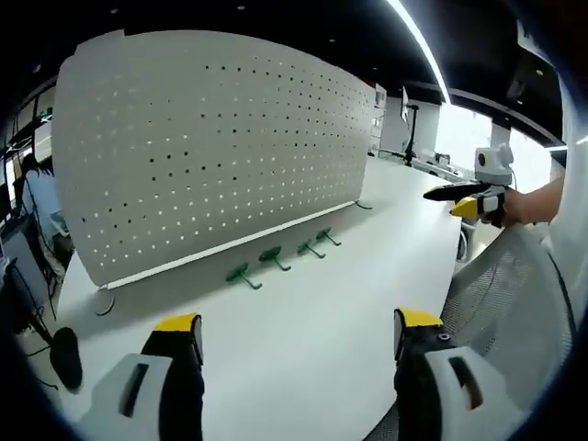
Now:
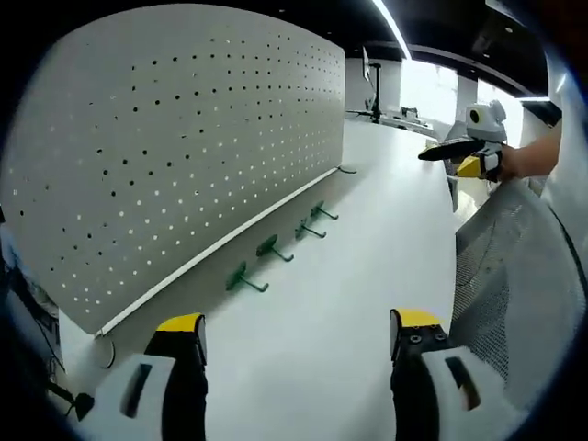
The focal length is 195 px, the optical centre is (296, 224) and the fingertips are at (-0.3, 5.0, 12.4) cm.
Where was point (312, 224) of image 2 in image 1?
[316, 245]
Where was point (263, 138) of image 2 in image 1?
[286, 162]
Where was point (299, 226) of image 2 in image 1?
[302, 244]
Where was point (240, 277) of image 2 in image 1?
[240, 273]
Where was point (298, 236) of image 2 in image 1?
[299, 252]
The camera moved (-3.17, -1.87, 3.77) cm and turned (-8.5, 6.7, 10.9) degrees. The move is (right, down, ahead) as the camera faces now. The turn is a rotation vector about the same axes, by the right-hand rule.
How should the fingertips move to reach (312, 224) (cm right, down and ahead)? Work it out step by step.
In image 1: (316, 245)
Lens distortion: small
With the camera's turn undone = (316, 245) rotated by (8.5, -6.7, -10.9) degrees = (294, 214)
Parallax in x = 294 - 312 = -18 px
Pixels from centre = 294 - 296 = -2 px
Depth = (focal length * move right - pixels from centre * move ahead) / parallax = (195 * (-3.17) - (-2) * 3.77) / (-18) = (-618.15 - (-7.54)) / (-18) = -610.61 / (-18) = 33.9 cm
Right of the camera = (x - centre x) * depth / focal length = (312 - 296) * 33.9 / 195 = 2.8 cm
Down from the camera = (y - centre y) * depth / focal length = (224 - 224) * 33.9 / 195 = 0.0 cm
Offset = (right, down, depth) - fingertips = (2.8, 0.0, 33.9) - (-0.3, 5.0, 12.4) = (3.1, -5.0, 21.5) cm
Would the fingertips close on that exact spot? no
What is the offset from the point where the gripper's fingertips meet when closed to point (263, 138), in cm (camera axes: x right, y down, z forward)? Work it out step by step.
In image 1: (286, 162)
Lens distortion: too large to triangulate
Depth by eye ≈ 29.3 cm
Right of the camera ≈ -5.4 cm
Down from the camera ≈ -14.1 cm
Offset = (right, down, depth) - fingertips = (-5.4, -14.1, 29.3) - (-0.3, 5.0, 12.4) = (-5.1, -19.1, 16.9) cm
Would the fingertips close on that exact spot? no
